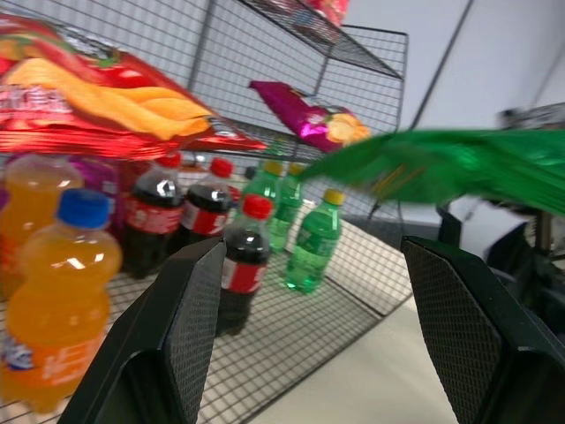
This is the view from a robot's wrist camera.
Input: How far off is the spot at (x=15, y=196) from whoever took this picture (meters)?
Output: 0.275 meters
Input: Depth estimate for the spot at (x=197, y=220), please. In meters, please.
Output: 0.410 meters
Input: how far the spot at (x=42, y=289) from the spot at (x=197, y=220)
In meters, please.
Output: 0.212 meters
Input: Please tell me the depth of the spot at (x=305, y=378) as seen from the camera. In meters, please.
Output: 0.354 meters
